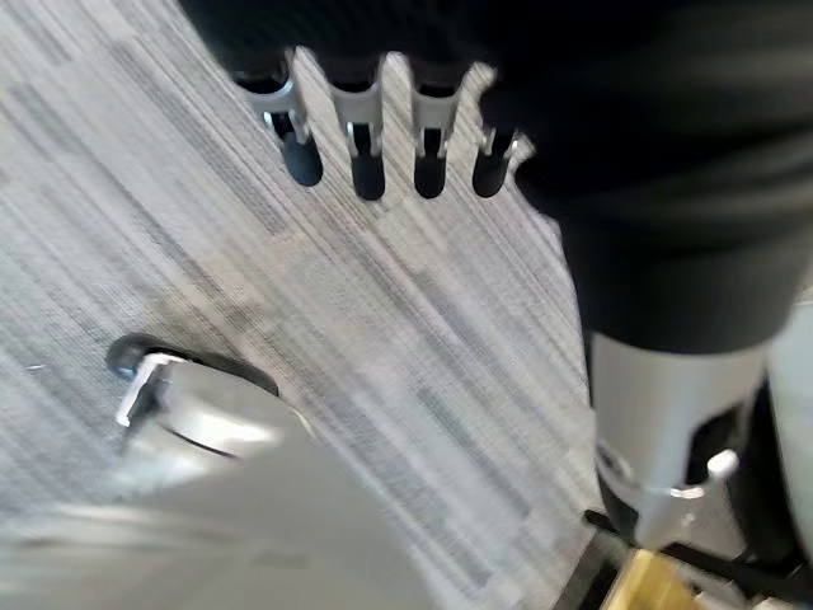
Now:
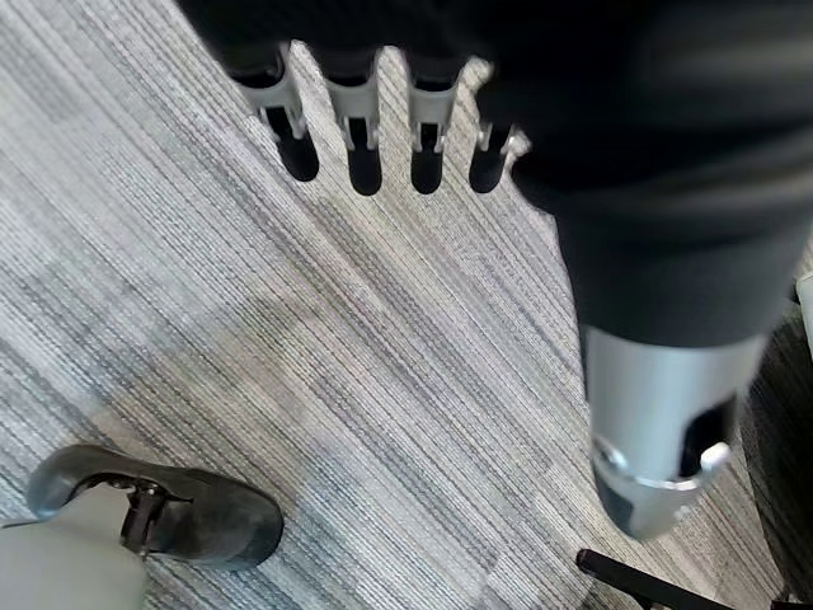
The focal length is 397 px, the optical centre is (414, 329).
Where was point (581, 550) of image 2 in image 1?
[587, 510]
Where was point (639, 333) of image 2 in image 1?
on the gripper
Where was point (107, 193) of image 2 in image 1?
[299, 276]
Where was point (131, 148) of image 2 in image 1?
[312, 247]
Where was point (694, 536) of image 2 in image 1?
hidden
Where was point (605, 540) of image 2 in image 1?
hidden
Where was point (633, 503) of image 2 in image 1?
on the gripper
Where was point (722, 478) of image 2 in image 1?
hidden
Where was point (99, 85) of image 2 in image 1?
[292, 208]
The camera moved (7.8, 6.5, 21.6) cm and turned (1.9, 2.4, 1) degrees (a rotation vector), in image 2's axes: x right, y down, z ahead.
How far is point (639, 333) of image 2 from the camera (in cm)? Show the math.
Match in image 1: it moves with the camera, so can't triangulate
Depth ≈ 7.2 cm
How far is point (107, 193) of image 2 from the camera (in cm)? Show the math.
Match in image 1: (299, 276)
Lens distortion: small
With the camera's turn undone = (299, 276) rotated by (-1.9, -2.4, -1) degrees = (280, 291)
Parallax in x = 280 - 107 = 173 px
Pixels from centre = 280 - 414 = -134 px
Depth = (focal length · move right - pixels from centre · move ahead) / parallax = (397 · 7.8 - (-134) · 21.6) / 173 = (3096.6 - (-2894.4)) / 173 = 5991 / 173 = 34.6 cm
